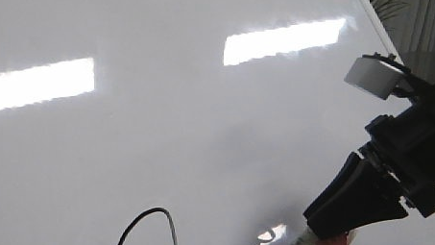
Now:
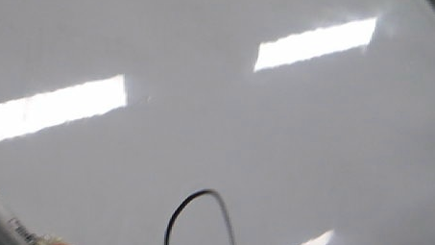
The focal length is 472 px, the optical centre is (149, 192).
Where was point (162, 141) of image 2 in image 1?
[120, 160]
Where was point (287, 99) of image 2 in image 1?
[238, 126]
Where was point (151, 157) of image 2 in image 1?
[108, 174]
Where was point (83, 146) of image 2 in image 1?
[44, 160]
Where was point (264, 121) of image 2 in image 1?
[215, 146]
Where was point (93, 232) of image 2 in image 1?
[48, 244]
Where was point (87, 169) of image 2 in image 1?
[47, 183]
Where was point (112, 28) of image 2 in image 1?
[81, 44]
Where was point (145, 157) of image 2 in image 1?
[103, 174]
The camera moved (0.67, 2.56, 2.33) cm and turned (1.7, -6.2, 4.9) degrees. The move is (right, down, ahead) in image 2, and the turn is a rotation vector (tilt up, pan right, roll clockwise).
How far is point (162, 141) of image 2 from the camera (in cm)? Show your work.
Match in image 1: (120, 160)
Lens distortion: small
Corrected for the turn = (120, 160) rotated by (-1.7, 6.2, -4.9) degrees = (169, 174)
Disparity in y = 174 - 141 = 33 px
Pixels from centre = 174 - 192 = -18 px
Depth = (focal length * move down - pixels from centre * move ahead) / disparity = (472 * 2.56 - (-18) * 2.33) / 33 = (1208.32 - (-41.94)) / 33 = 1250.26 / 33 = 37.9 cm
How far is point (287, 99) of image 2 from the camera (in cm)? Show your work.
Match in image 1: (238, 126)
Lens distortion: small
Corrected for the turn = (238, 126) rotated by (-1.7, 6.2, -4.9) degrees = (286, 129)
Disparity in y = 129 - 99 = 30 px
Pixels from centre = 129 - 192 = -63 px
Depth = (focal length * move down - pixels from centre * move ahead) / disparity = (472 * 2.56 - (-63) * 2.33) / 30 = (1208.32 - (-146.79)) / 30 = 1355.11 / 30 = 45.2 cm
